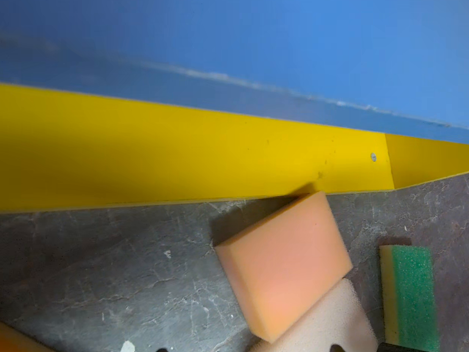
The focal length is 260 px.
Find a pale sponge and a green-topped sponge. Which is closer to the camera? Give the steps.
Pale sponge: pixel (286, 259), depth ≈ 19.3 cm
Green-topped sponge: pixel (407, 277), depth ≈ 27.9 cm
Comparison: 19.3 < 27.9
Closer to the camera: pale sponge
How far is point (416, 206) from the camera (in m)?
0.343
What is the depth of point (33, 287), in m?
0.143
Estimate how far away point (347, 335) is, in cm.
21.6
